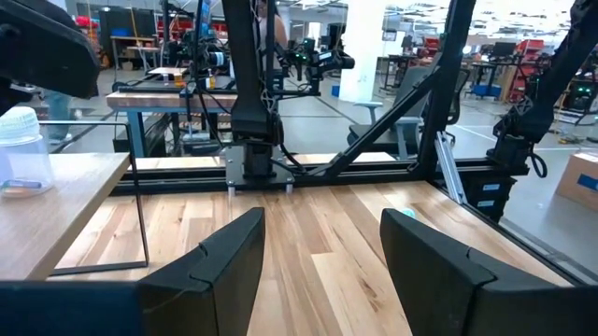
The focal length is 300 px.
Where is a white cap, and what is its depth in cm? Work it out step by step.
Position in the image: (20, 124)
Edges: (20, 106), (20, 143)
Size in the image = 143 - 106 = 37 px
Real size: about 2.7 cm
Distance = focal length * real size / size in the image = 300 * 2.7 / 37 = 21.9 cm
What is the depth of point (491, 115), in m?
4.781
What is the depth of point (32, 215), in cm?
20.6
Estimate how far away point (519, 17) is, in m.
4.319
